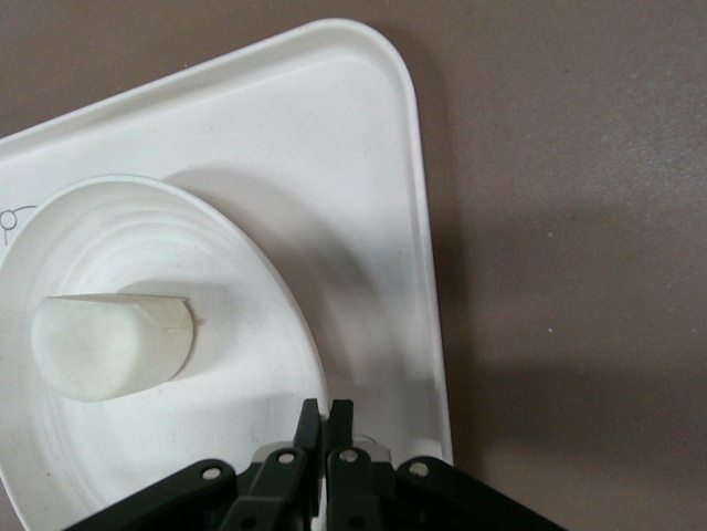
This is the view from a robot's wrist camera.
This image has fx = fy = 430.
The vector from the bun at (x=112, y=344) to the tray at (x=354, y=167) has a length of 0.115 m.
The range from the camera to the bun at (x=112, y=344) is 0.160 m.
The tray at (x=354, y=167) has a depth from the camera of 0.170 m.
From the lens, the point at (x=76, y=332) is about 0.161 m away.
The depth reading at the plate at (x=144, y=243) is 0.188 m.
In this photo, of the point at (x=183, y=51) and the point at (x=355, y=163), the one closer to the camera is the point at (x=355, y=163).
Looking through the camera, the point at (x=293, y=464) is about 0.114 m away.
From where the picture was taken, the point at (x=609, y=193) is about 0.134 m away.
